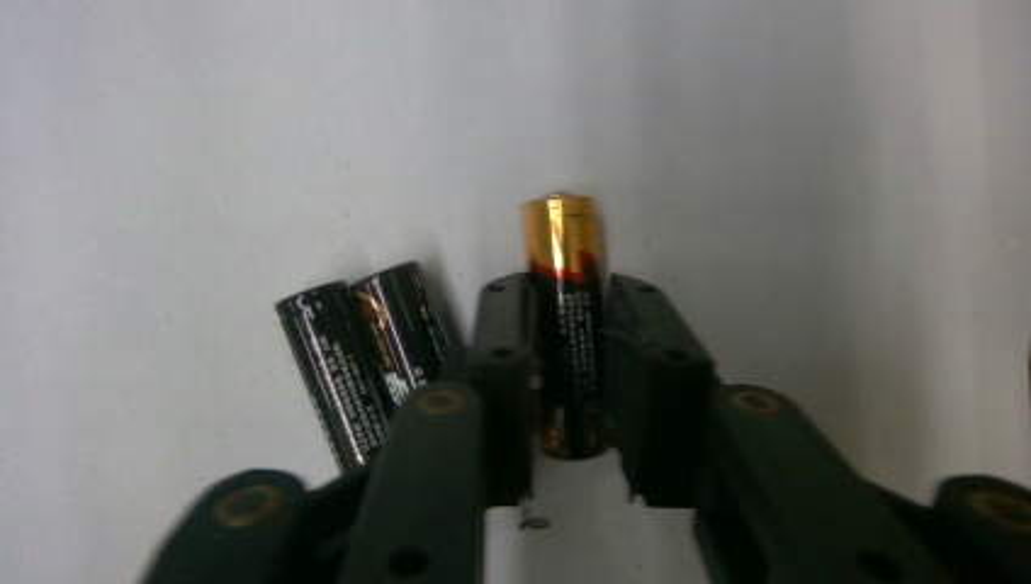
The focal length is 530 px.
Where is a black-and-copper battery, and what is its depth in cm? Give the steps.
Location: (560, 215)
Opposite edges: (560, 195), (572, 457)
Size in pixels = sqrt((572 - 560)^2 + (457 - 195)^2) = 262 px
True size ≈ 4.5 cm
Depth = focal length * true size / size in pixels = 530 * 4.5 / 262 = 9.1 cm
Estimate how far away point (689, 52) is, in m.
0.109
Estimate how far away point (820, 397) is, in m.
0.113
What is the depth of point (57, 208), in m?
0.107
